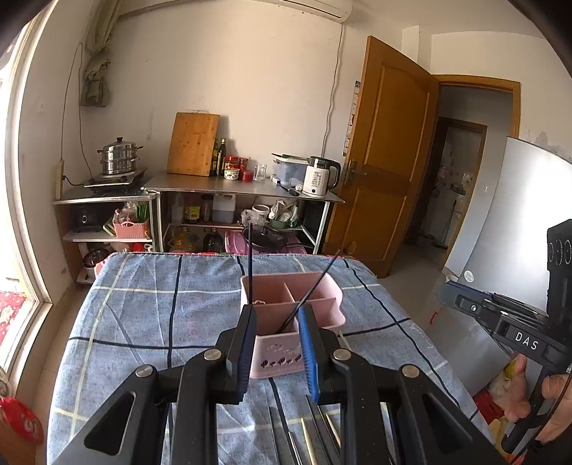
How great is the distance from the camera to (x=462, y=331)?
724 millimetres

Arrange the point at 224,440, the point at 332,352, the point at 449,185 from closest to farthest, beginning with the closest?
the point at 332,352
the point at 224,440
the point at 449,185

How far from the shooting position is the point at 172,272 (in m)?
0.501

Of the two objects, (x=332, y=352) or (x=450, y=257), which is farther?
(x=450, y=257)

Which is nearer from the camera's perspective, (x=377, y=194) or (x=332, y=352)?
(x=332, y=352)

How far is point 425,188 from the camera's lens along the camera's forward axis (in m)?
2.798

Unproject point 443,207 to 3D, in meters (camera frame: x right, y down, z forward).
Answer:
(2.624, -0.474, 3.125)

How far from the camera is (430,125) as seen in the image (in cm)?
144.5

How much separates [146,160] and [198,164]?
0.403 meters

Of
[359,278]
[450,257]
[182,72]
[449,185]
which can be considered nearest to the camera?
[359,278]

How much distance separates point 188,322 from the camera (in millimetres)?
374

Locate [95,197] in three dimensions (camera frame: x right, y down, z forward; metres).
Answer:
(-1.029, -0.218, 0.913)

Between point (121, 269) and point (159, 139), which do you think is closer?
point (121, 269)

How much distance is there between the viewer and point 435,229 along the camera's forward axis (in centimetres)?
324.9

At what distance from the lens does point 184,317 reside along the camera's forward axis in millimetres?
382

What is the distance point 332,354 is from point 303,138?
5.671 ft

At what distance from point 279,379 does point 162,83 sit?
1.739 m

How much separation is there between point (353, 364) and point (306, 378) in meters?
0.320

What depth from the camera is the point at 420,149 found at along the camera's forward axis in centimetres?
152.6

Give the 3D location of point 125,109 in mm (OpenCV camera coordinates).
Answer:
(-1101, -898, 1126)

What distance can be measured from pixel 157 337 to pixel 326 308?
299 millimetres

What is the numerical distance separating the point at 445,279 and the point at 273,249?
2.301 meters

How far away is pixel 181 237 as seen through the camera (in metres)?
1.501
